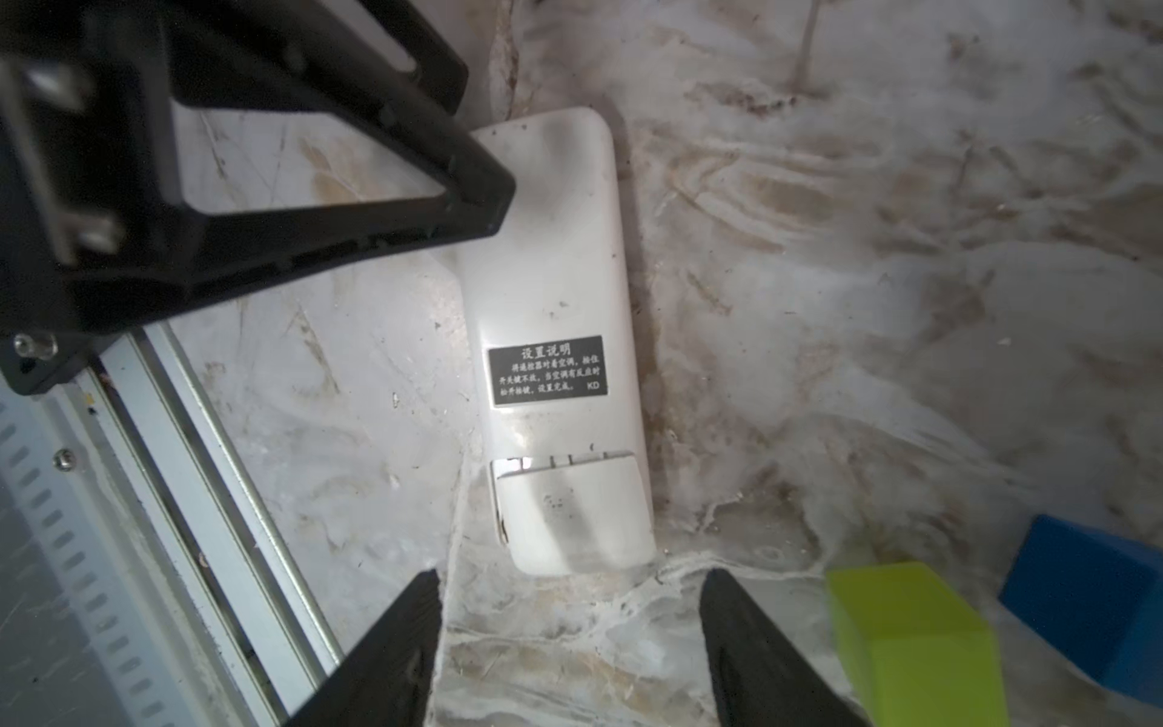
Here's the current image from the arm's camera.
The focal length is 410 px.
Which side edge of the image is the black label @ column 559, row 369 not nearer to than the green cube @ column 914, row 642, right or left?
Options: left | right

right

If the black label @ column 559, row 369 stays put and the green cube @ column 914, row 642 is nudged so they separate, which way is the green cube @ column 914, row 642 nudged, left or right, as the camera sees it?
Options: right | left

right

